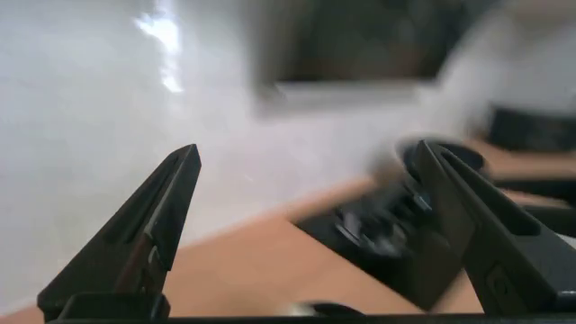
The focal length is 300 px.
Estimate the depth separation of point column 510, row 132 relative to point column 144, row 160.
Compared with point column 144, row 160, point column 510, row 132 is farther from the lens by 0.972 m.

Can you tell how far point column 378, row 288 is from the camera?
From the viewpoint of this photo, point column 378, row 288 is 0.644 m away.

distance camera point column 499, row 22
Point column 499, row 22 sits 1.513 m from the camera.

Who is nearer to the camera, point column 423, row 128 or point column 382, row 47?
Depth-wise, of point column 423, row 128 and point column 382, row 47, the nearer is point column 382, row 47.

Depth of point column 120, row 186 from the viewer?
The distance from the camera to point column 120, row 186 is 0.610 m.

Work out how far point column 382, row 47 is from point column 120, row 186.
The distance from point column 382, row 47 to point column 120, row 186 is 0.751 m.

